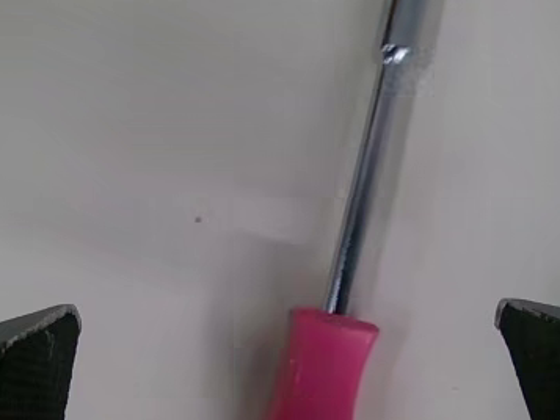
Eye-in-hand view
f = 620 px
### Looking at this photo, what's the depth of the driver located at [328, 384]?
0.116m.

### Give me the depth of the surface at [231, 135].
0.129m.

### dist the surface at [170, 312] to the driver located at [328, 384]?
0.035m.

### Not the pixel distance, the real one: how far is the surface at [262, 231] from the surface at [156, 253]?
0.023m.

